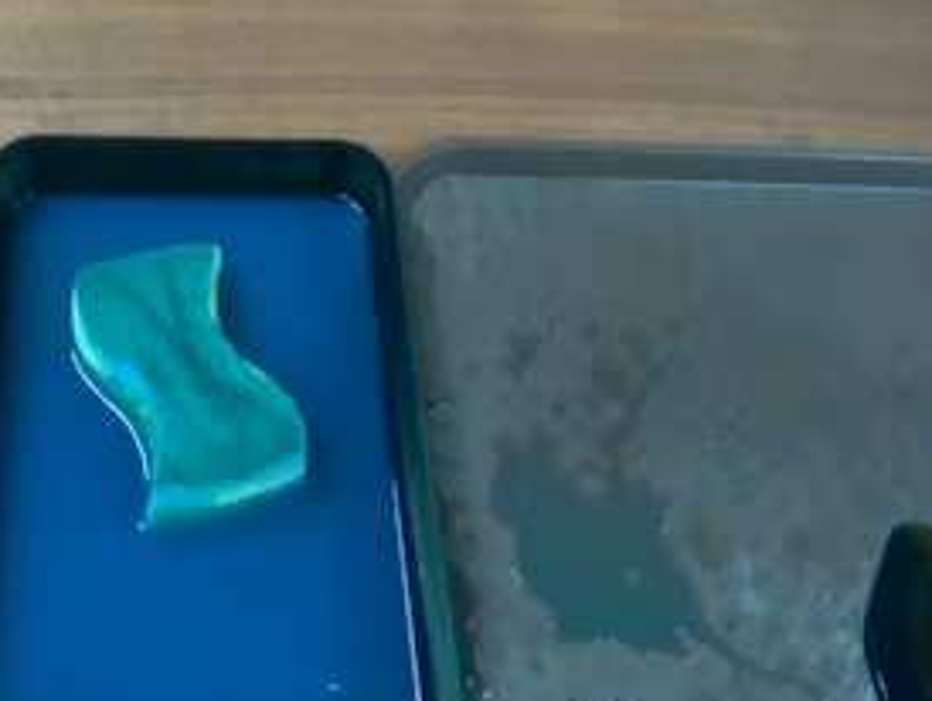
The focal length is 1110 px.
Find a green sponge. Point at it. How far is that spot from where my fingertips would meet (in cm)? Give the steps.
Where the fingertips would meet: at (309, 588), depth ≈ 9.5 cm
Green sponge: at (209, 413), depth ≈ 45.0 cm
Ahead = object depth − fingertip depth = 45.0 − 9.5 = 35.5 cm
Right of the fingertips ≈ -4.4 cm
Down from the fingertips ≈ 5.4 cm
Straight-line distance = √(ahead² + right² + down²) = √(35.5² + (-4.4)² + 5.4²) = 36.2 cm
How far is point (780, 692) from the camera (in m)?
0.438
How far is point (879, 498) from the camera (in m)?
0.491
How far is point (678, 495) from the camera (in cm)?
48.2
